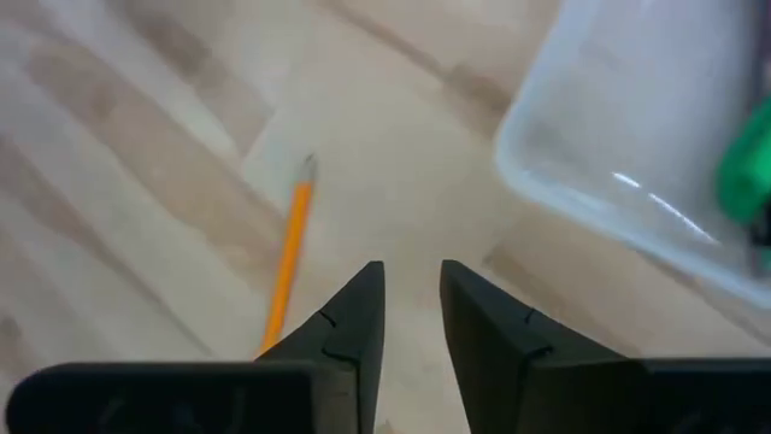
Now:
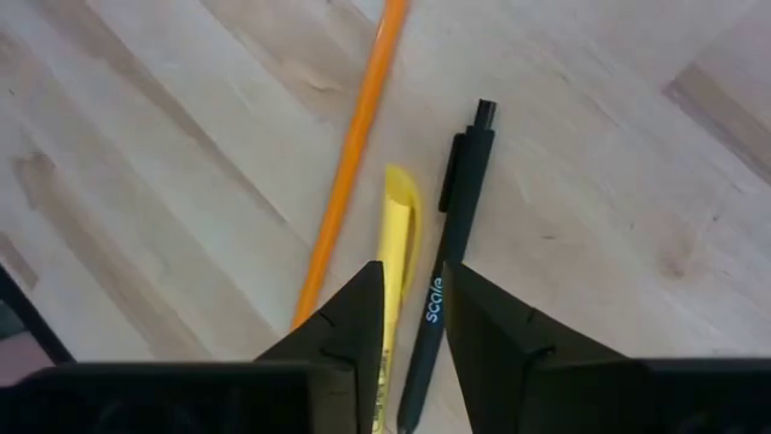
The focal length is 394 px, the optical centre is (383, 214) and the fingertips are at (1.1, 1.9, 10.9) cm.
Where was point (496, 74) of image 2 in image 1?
[375, 244]
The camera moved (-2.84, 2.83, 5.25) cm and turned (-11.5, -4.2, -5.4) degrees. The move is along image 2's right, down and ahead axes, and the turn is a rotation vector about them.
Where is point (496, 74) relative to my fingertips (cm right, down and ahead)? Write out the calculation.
Same point in image 1: (375, 244)
Lens distortion: small
Corrected for the turn = (375, 244) rotated by (11.5, 4.2, 5.4) degrees = (405, 165)
Disparity in x = 405 - 496 = -91 px
Pixels from centre = 405 - 383 = 22 px
Depth = (focal length * move right - pixels from centre * move ahead) / disparity = (394 * (-2.84) - 22 * 5.25) / (-91) = (-1118.96 - 115.5) / (-91) = -1234.46 / (-91) = 13.6 cm
Right of the camera = (x - centre x) * depth / focal length = (496 - 383) * 13.6 / 394 = 3.9 cm
Down from the camera = (y - centre y) * depth / focal length = (74 - 214) * 13.6 / 394 = -4.8 cm
Offset = (right, down, depth) - fingertips = (3.9, -4.8, 13.6) - (1.1, 1.9, 10.9) = (2.8, -6.7, 2.7) cm
Between the fingers? no
